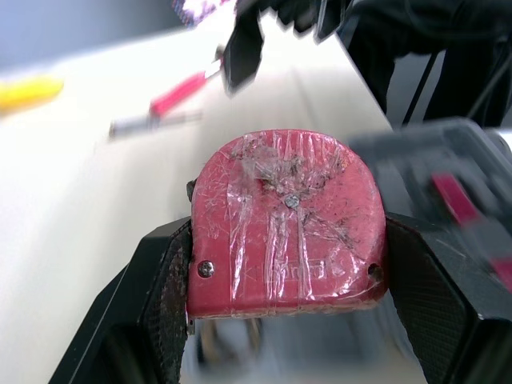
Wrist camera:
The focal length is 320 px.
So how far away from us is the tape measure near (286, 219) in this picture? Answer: 0.089m
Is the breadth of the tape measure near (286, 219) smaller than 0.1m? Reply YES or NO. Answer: YES
